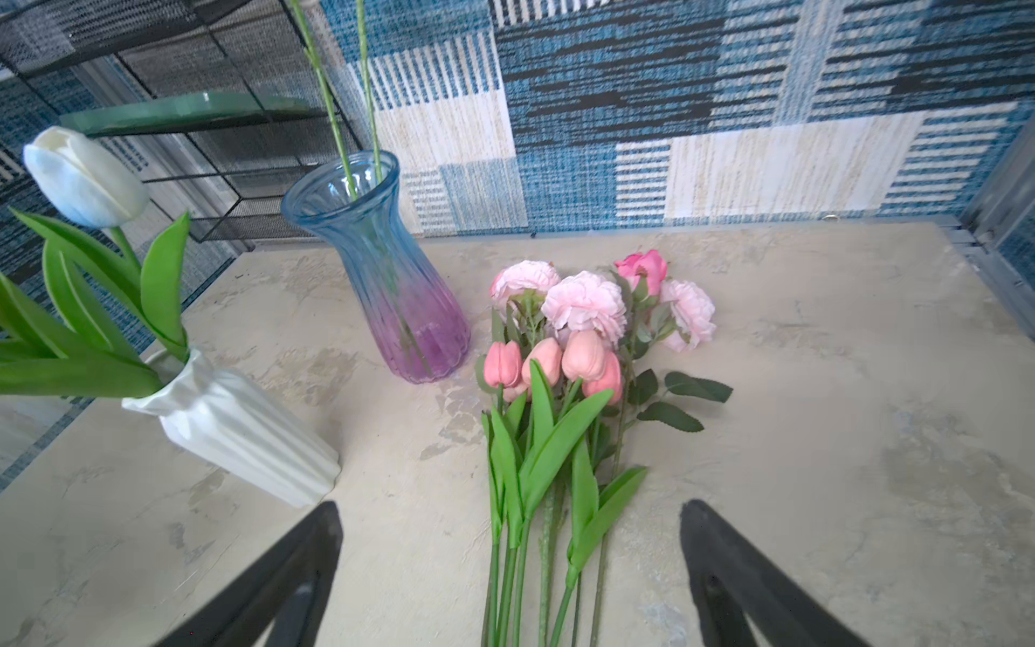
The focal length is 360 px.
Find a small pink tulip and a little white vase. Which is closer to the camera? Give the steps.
Small pink tulip: at (584, 362), depth ≈ 31.0 cm
Little white vase: at (217, 414), depth ≈ 26.9 cm
Comparison: 26.9 < 31.0
Closer to the camera: little white vase
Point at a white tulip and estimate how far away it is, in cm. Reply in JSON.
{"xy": [88, 185], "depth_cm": 17.8}
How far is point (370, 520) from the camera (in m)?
0.347
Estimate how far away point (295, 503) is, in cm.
35.7
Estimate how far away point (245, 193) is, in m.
0.688
